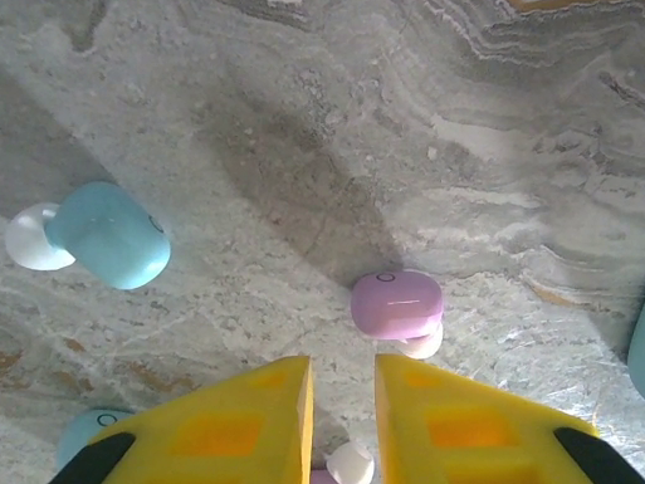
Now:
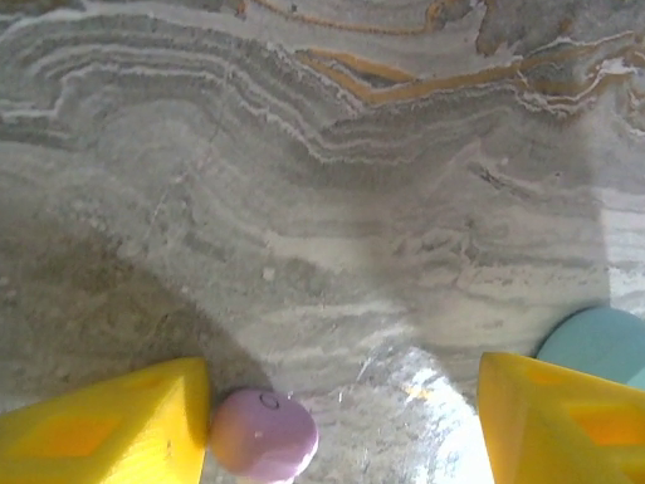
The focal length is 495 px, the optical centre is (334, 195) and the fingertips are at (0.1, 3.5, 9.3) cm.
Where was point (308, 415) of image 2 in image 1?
[444, 292]
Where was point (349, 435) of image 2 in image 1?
[483, 325]
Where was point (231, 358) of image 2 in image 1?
[397, 227]
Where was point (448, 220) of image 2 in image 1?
[579, 124]
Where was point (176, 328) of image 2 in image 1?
[359, 191]
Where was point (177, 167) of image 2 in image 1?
[375, 52]
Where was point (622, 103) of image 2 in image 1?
out of view
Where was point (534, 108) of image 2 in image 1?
out of view
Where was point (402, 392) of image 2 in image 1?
[531, 291]
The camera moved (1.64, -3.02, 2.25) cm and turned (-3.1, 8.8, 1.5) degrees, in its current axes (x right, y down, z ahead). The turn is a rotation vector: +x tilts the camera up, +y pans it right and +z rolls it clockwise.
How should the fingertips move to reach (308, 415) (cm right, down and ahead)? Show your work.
Match in image 1: (444, 292)
Lens distortion: small
With the camera's turn undone = (444, 292) rotated by (3.1, -8.8, -1.5) degrees = (368, 261)
Parallax in y = 261 - 415 = -154 px
Pixels from centre = 261 - 195 = 66 px
Depth = (focal length * move down - pixels from centre * move ahead) / parallax = (495 * (-3.02) - 66 * 2.25) / (-154) = (-1494.9 - 148.5) / (-154) = -1643.4 / (-154) = 10.7 cm
Right of the camera = (x - centre x) * depth / focal length = (308 - 334) * 10.7 / 495 = -0.6 cm
Down from the camera = (y - centre y) * depth / focal length = (415 - 195) * 10.7 / 495 = 4.8 cm
Offset = (right, down, depth) - fingertips = (-0.6, 4.8, 10.7) - (0.1, 3.5, 9.3) = (-0.7, 1.3, 1.4) cm
Between the fingers? maybe
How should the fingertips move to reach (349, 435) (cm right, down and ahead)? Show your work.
Match in image 1: (483, 325)
Lens distortion: small
With the camera's turn undone = (483, 325) rotated by (3.1, -8.8, -1.5) degrees = (405, 290)
Parallax in y = 290 - 435 = -145 px
Pixels from centre = 290 - 195 = 95 px
Depth = (focal length * move down - pixels from centre * move ahead) / parallax = (495 * (-3.02) - 95 * 2.25) / (-145) = (-1494.9 - 213.75) / (-145) = -1708.65 / (-145) = 11.8 cm
Right of the camera = (x - centre x) * depth / focal length = (349 - 334) * 11.8 / 495 = 0.4 cm
Down from the camera = (y - centre y) * depth / focal length = (435 - 195) * 11.8 / 495 = 5.7 cm
Offset = (right, down, depth) - fingertips = (0.4, 5.7, 11.8) - (0.1, 3.5, 9.3) = (0.3, 2.2, 2.5) cm
Between the fingers? no
